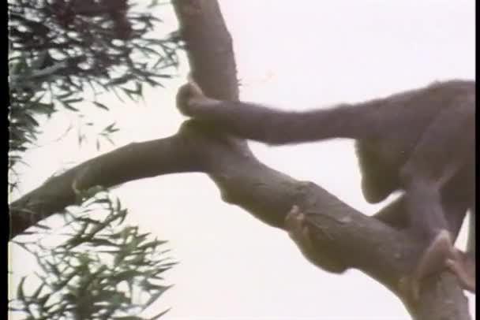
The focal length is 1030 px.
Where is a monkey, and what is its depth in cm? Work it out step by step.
Location: (385, 155)
Edge pixels: (189, 82), (473, 193)
Span in pixels = sqrt((473 - 189)^2 + (193 - 82)^2) = 305 px
Physical span: about 90.0 cm
Depth = focal length * physical span / span in pixels = 1030 * 90.0 / 305 = 303.9 cm
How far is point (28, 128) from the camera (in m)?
3.140
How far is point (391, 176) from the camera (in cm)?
308.1
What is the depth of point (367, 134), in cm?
308.8
